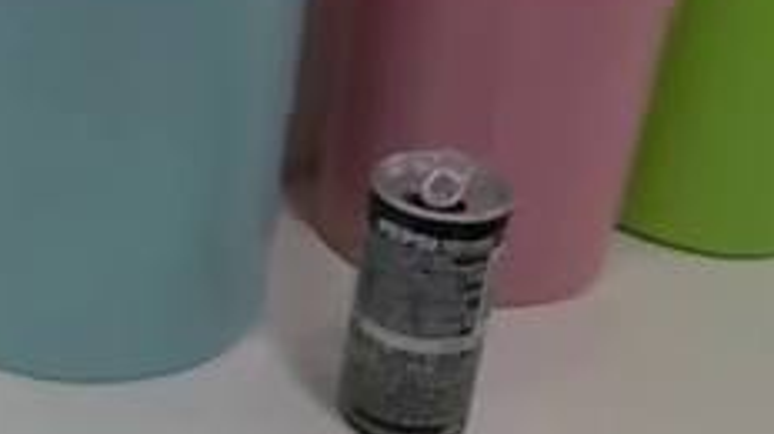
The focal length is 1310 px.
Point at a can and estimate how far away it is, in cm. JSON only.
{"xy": [425, 295], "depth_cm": 46.8}
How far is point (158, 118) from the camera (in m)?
0.46
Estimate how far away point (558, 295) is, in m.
0.62
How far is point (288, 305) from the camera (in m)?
0.59
